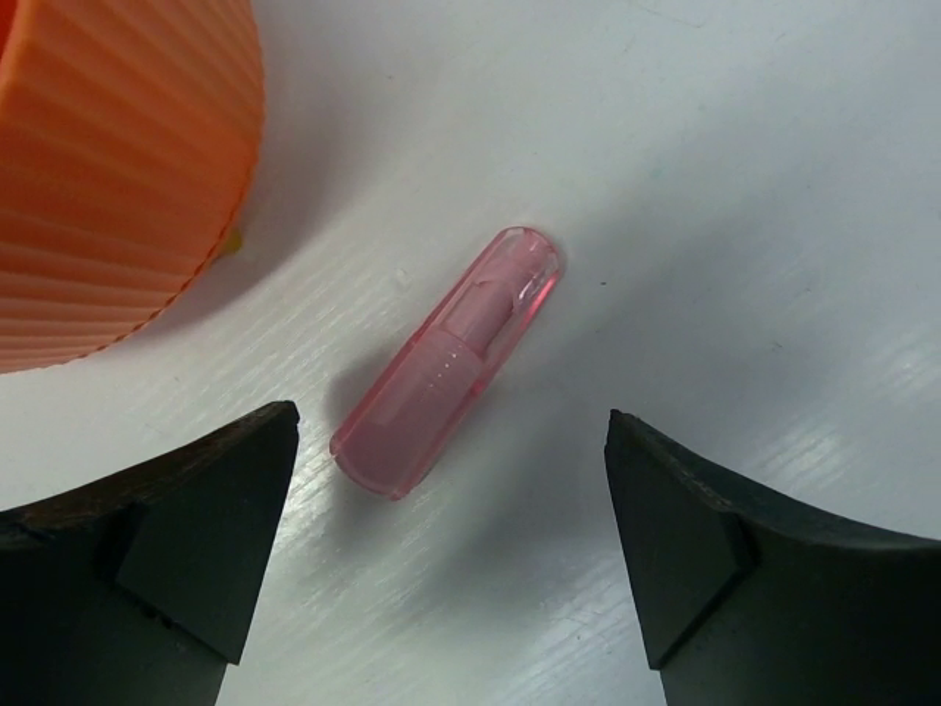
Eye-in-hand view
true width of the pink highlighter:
0.026 m
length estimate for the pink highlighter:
0.090 m
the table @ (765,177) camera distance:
0.161 m
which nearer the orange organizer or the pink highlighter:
the orange organizer
